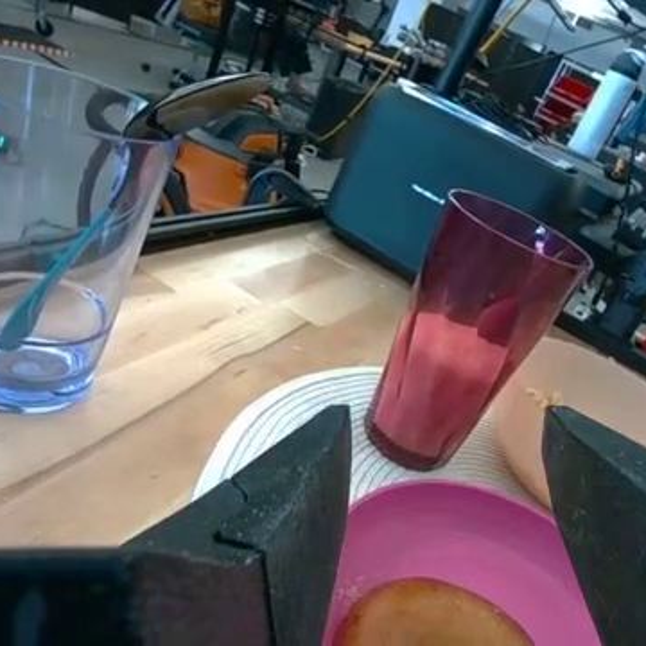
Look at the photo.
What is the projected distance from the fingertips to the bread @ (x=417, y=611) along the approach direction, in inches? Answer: 3.9
